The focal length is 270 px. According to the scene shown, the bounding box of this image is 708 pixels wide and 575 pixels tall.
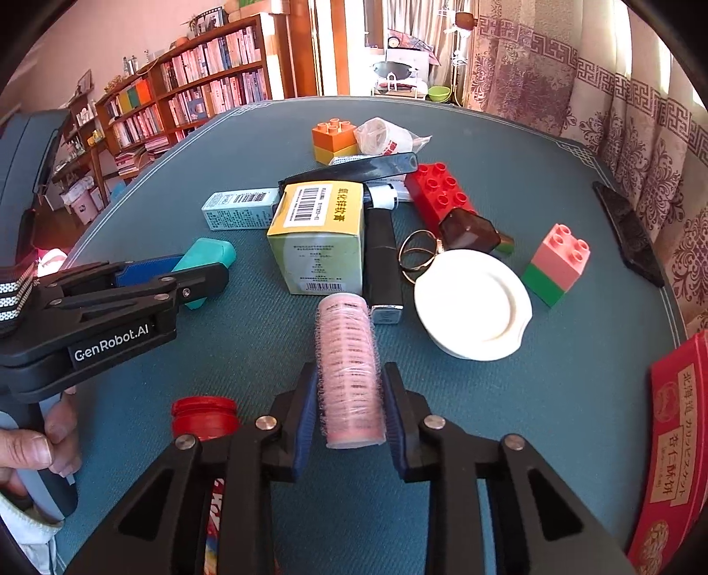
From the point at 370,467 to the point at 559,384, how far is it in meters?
0.117

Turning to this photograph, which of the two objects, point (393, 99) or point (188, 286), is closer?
point (188, 286)

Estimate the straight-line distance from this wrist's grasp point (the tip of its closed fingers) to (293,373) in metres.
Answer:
0.031

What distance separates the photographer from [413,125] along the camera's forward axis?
12.23 inches

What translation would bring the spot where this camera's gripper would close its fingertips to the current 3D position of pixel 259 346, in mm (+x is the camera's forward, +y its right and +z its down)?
(18, -52, -12)

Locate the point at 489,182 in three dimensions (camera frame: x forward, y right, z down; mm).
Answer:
(227, 140, -120)

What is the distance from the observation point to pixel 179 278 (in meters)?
0.125

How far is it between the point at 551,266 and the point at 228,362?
0.659 ft

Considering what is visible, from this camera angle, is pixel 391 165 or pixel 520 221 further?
pixel 520 221

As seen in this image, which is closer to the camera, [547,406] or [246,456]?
[246,456]

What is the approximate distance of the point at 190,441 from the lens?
0.066 metres

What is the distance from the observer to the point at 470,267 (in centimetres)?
14.1

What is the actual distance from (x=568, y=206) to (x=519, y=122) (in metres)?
0.291

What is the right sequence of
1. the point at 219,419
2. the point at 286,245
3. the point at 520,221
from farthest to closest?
the point at 520,221 → the point at 286,245 → the point at 219,419

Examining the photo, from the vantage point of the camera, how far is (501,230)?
0.620ft

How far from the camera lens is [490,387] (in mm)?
125

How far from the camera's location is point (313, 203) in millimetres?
130

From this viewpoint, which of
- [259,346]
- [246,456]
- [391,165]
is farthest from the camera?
[391,165]

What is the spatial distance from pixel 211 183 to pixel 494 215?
0.959 ft

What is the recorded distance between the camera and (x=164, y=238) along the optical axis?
0.703 ft

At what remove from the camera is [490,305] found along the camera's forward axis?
13.1 cm

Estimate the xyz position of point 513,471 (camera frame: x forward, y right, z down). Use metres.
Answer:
(0.053, 0.044, 0.046)

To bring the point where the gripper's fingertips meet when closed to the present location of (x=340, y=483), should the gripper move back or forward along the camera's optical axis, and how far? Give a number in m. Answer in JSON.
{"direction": "back", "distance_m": 0.024}

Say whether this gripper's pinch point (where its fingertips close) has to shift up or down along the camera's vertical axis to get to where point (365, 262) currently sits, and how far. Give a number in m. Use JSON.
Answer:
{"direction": "up", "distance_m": 0.060}

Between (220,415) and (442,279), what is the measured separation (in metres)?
0.128

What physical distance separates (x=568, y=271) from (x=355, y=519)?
175 mm

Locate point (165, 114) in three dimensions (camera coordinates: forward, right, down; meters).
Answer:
(1.068, -1.114, -1.145)
